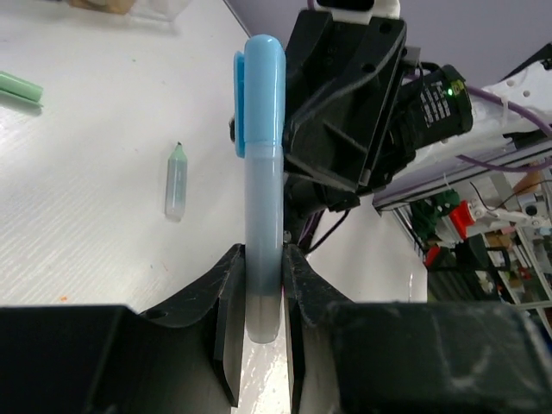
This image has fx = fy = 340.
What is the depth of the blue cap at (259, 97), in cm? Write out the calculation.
True size ≈ 3.9 cm
Edges: (259, 35), (259, 142)
Size in pixels = 142 - 35 = 107 px
Distance from the camera = focal length * true size / size in pixels = 340 * 3.9 / 107 = 12.4 cm
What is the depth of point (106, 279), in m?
0.329
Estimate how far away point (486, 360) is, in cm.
3.2
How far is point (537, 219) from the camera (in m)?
0.822
